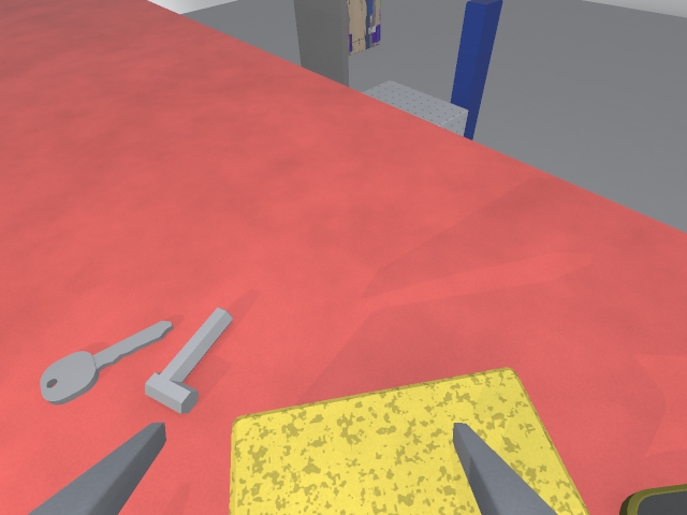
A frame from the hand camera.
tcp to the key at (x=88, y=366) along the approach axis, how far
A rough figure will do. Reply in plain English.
Ignoring sideways offset, the key at (x=88, y=366) is ahead of the fingertips along the gripper's axis by 2 in.
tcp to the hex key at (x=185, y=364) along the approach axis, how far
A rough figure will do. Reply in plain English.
Ignoring sideways offset, the hex key at (x=185, y=364) is ahead of the fingertips along the gripper's axis by 2 in.
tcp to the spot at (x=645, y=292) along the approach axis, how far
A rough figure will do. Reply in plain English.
Ignoring sideways offset, the spot at (x=645, y=292) is ahead of the fingertips along the gripper's axis by 3 in.
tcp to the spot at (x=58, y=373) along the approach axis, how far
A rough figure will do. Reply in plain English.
Ignoring sideways offset, the spot at (x=58, y=373) is ahead of the fingertips along the gripper's axis by 2 in.
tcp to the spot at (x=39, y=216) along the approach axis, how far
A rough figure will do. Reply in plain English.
Ignoring sideways offset, the spot at (x=39, y=216) is ahead of the fingertips along the gripper's axis by 6 in.
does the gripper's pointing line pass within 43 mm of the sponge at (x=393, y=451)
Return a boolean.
true
